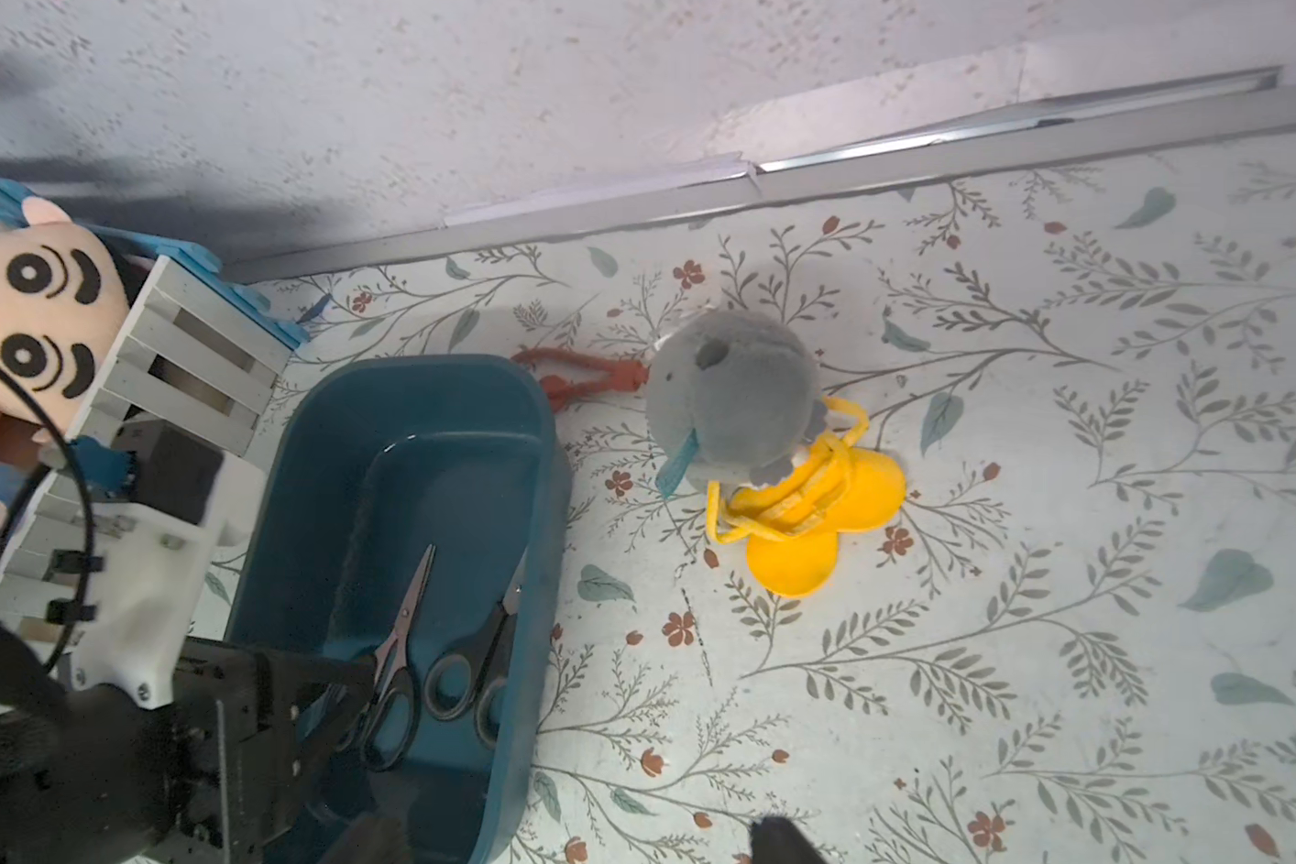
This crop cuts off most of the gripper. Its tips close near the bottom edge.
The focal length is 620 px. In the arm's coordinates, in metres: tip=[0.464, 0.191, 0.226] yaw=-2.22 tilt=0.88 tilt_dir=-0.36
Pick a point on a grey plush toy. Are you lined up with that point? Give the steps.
Grey plush toy: at (734, 391)
Going straight down, the gripper lands at: (725, 795)
Error right in the image ~ 0.023 m
Error up in the image ~ 0.148 m
Image right, in the arm's axes = (cos(yaw), sin(yaw)) = (cos(-2.22), sin(-2.22)) = (-0.605, -0.797)
Image up, in the arm's axes = (-sin(yaw), cos(yaw)) = (0.797, -0.605)
Move = error right * image right + error up * image up = 0.023 * (-0.605, -0.797) + 0.148 * (0.797, -0.605) = (0.104, -0.108) m
Target = tip + move = (0.464, 0.191) + (0.104, -0.108) = (0.568, 0.083) m
Distance to move = sqrt(0.104**2 + (-0.108)**2) = 0.150 m
Lined up (within 0.02 m)? 0.150 >= 0.02, so no
